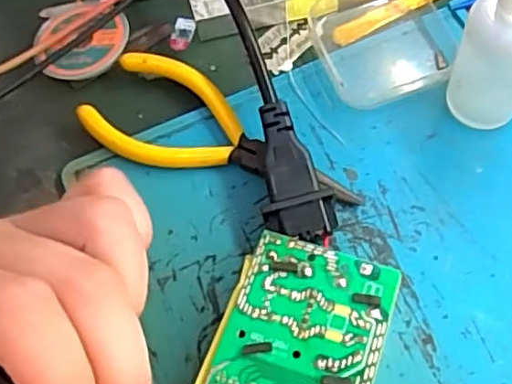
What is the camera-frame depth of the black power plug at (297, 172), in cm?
26.7
